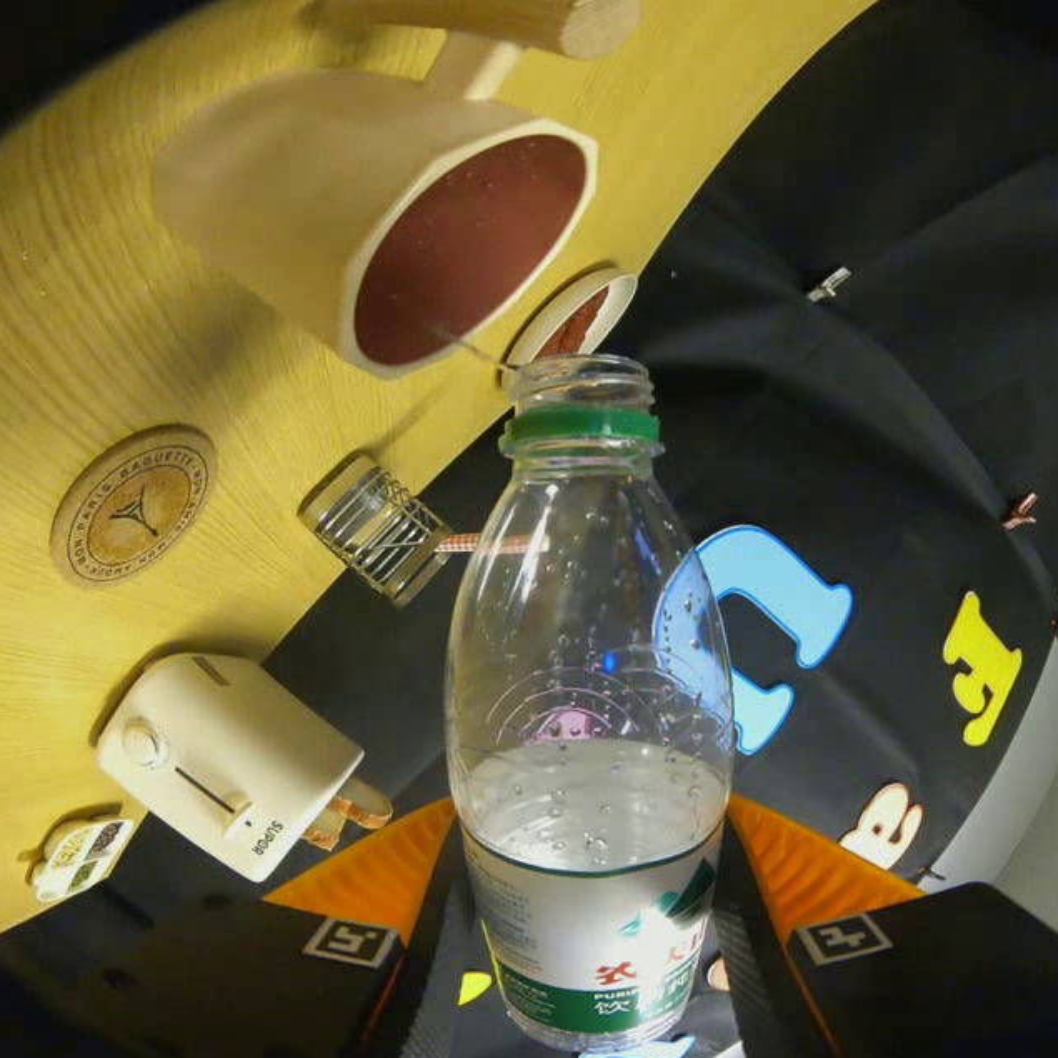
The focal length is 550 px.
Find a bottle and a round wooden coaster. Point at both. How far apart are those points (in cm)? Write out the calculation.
Bottle: pixel (587, 690), depth ≈ 8.9 cm
Round wooden coaster: pixel (135, 499), depth ≈ 18.0 cm
Difference across the image ≈ 21.6 cm
Depth difference = 18.0 − 8.9 = 9.1 cm
Total distance = √(difference across the image² + depth difference²) = √(21.6² + 9.1²) = 23.4 cm
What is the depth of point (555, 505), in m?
0.096
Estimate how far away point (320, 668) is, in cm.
59.4
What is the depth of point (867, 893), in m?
0.075
